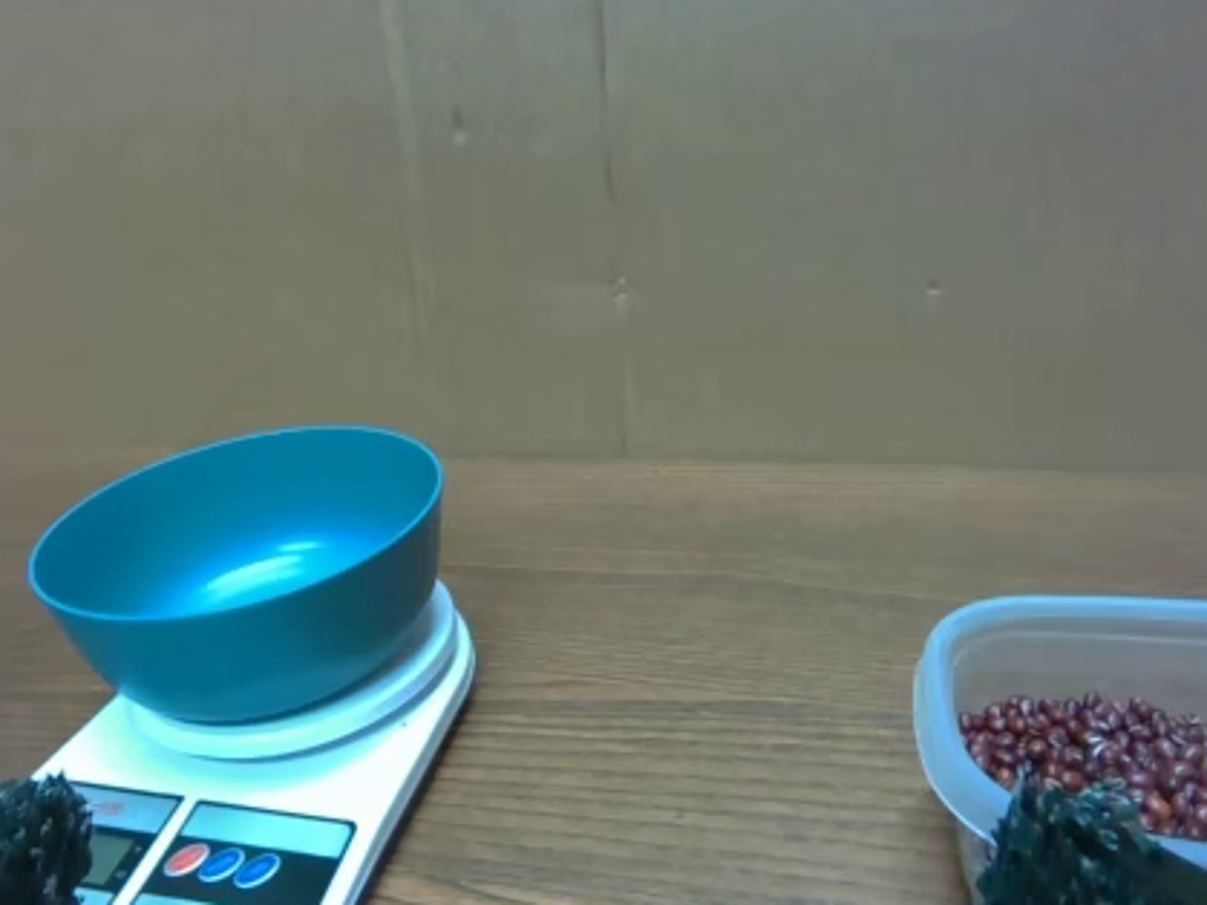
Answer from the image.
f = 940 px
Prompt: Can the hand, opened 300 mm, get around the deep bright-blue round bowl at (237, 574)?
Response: yes

